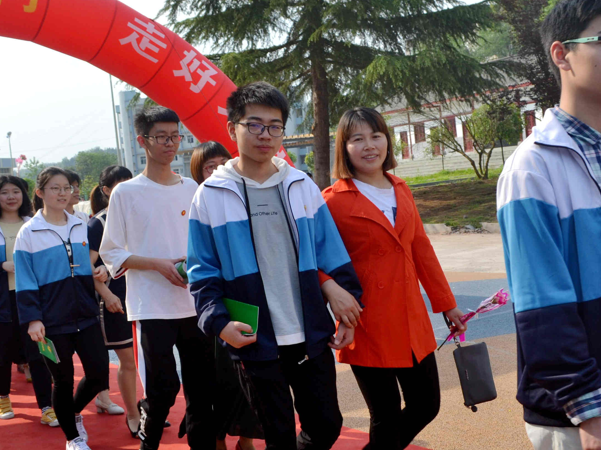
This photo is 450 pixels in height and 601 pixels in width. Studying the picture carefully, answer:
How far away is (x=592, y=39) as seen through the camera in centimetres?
199

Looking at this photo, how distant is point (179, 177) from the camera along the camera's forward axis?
447 cm

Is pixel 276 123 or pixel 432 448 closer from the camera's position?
pixel 276 123

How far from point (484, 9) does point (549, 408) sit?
22.7 meters

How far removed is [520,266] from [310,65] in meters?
21.6

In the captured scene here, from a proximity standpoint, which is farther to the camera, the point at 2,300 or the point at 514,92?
the point at 514,92

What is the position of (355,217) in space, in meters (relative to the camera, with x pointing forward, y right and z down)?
(3.47, 0.25, -0.03)

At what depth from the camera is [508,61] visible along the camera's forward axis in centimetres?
2500

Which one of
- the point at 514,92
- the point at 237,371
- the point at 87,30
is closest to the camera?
the point at 237,371

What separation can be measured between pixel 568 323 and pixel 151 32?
7.43 metres

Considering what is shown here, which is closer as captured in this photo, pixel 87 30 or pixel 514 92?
pixel 87 30

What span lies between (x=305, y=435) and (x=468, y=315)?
0.90 m

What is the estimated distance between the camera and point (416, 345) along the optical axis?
3.31 m

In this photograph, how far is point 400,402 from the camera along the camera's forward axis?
374 centimetres

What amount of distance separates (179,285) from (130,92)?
132 feet

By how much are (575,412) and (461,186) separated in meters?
27.0

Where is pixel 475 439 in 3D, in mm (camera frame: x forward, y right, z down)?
(4495, 1034, 1273)

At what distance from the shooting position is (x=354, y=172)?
3.62 meters

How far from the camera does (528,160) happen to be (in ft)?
6.30

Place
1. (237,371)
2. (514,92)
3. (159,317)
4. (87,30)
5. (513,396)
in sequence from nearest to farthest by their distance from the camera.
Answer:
1. (237,371)
2. (159,317)
3. (513,396)
4. (87,30)
5. (514,92)

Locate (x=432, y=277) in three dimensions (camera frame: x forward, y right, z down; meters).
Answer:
(3.59, 0.62, 0.25)

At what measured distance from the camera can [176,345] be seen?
442 centimetres

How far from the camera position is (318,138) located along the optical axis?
74.4 ft
